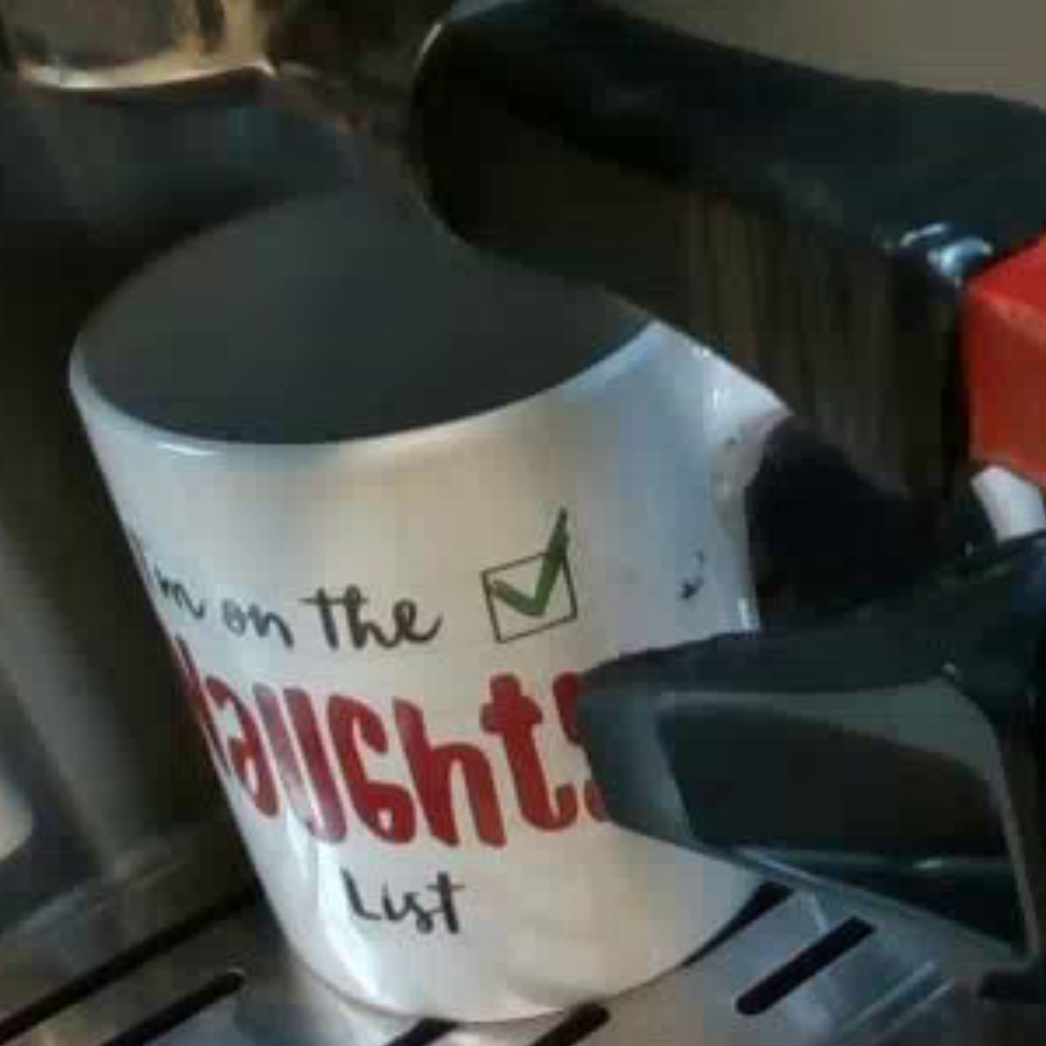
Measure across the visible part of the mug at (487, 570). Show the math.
Actual size ≈ 11.6 cm
Edges: (349, 195), (638, 980)
Apparent size = √((638 - 349)² + (980 - 195)²) = 837 px
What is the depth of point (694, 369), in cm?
26.8
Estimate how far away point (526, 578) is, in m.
0.258
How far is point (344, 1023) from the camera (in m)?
0.310
